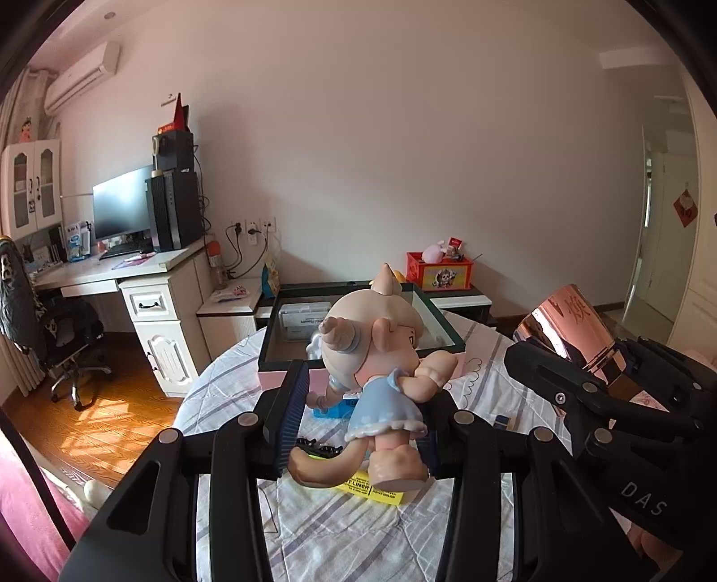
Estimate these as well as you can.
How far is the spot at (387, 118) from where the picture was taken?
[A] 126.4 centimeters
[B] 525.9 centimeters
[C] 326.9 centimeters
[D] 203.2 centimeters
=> A
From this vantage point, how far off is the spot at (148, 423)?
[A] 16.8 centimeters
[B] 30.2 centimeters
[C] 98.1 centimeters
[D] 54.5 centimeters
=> C
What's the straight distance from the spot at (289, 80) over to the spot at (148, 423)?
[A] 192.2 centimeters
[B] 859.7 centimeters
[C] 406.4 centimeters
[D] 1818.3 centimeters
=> A
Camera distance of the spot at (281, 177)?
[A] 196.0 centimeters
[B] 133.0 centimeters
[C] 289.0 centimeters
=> B
